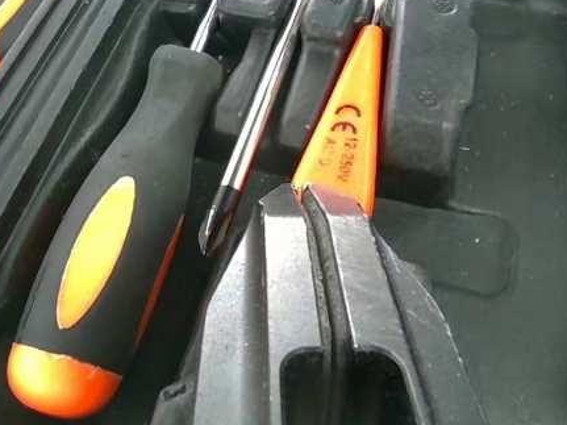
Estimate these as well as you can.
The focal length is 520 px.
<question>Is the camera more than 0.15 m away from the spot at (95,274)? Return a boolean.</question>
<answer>False</answer>
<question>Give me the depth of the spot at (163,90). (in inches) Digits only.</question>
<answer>4.7</answer>
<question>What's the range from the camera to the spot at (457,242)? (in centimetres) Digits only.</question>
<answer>11.8</answer>
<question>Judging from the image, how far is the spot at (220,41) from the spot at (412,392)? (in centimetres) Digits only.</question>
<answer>10.4</answer>
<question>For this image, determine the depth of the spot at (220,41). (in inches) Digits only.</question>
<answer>5.3</answer>
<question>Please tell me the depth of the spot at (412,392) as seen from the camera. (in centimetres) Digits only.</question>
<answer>5.8</answer>
